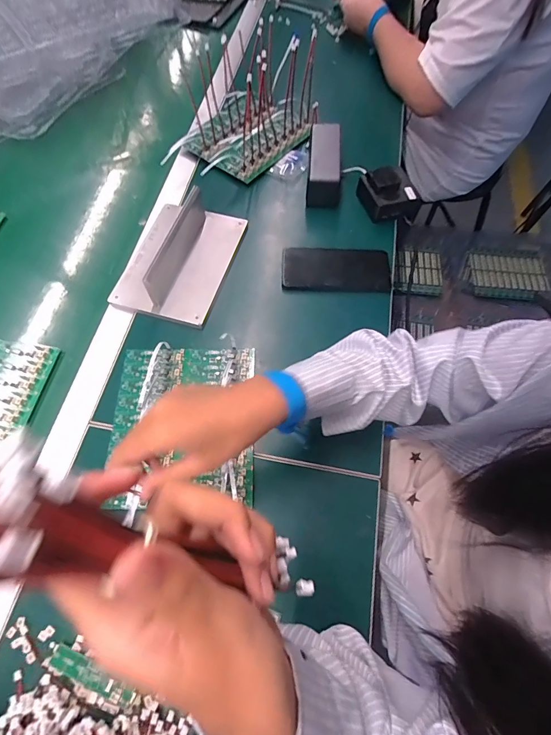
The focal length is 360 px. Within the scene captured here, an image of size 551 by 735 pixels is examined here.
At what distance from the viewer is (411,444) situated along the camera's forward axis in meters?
0.564

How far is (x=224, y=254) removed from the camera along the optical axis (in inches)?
20.88

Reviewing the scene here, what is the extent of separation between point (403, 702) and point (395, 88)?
0.917 m

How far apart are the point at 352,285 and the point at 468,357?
23.0cm

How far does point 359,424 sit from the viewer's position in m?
0.361

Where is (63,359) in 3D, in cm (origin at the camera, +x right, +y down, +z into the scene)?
(-28.1, -1.0, 47.5)

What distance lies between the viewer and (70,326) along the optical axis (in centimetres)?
49.4

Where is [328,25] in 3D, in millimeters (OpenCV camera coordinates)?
(109, -715, 789)

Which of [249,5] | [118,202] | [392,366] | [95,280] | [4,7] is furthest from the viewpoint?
[249,5]

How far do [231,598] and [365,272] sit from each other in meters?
0.468

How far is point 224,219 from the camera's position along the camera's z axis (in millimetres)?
558

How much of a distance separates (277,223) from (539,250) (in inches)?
32.92

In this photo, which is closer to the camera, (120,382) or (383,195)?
(120,382)

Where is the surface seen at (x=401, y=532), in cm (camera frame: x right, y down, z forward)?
(17.1, 22.5, 49.3)

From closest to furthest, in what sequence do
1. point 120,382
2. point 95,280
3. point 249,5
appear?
point 120,382 < point 95,280 < point 249,5

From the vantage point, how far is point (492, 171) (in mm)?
935

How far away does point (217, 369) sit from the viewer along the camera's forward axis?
457mm

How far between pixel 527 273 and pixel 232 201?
2.703ft

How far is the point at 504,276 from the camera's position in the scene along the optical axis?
97.7 cm

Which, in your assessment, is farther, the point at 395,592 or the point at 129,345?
the point at 129,345

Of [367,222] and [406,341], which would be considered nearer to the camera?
[406,341]

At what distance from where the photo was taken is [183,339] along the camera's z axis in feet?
1.622

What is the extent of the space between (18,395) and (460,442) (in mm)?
544
